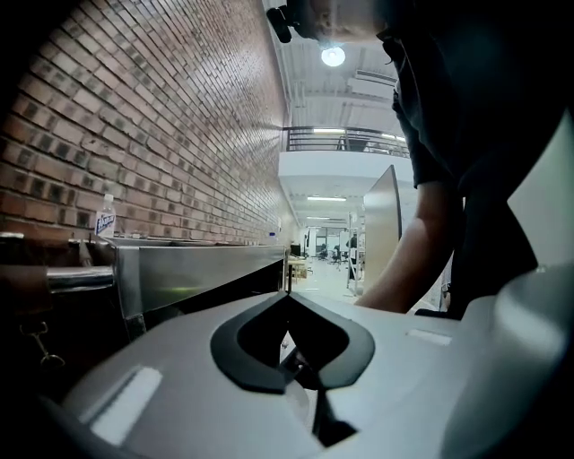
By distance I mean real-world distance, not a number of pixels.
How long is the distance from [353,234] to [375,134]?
2.810m

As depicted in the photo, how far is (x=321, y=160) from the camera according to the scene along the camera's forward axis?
106.99 inches

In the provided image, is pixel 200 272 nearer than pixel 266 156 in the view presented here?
Yes

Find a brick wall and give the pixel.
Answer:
(162, 134)

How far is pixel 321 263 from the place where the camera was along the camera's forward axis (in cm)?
473.9

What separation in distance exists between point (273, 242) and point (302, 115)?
4.953 m

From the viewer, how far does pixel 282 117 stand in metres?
3.007

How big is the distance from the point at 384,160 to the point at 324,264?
369.9cm

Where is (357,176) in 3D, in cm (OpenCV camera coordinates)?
(148.3, -109.4, 258.0)

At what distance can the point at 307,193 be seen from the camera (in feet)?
12.479

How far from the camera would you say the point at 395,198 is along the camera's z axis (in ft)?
3.195

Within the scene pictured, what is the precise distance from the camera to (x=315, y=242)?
16.843 feet

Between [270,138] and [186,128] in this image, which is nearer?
[186,128]

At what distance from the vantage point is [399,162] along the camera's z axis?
2.437 m

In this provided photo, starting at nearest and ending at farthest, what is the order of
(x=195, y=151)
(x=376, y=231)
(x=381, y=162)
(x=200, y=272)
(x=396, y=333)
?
1. (x=396, y=333)
2. (x=200, y=272)
3. (x=195, y=151)
4. (x=376, y=231)
5. (x=381, y=162)

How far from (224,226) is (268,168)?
1504mm

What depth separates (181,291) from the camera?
0.154m

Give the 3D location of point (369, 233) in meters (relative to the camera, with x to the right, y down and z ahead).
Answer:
(1.104, 0.078, 1.669)
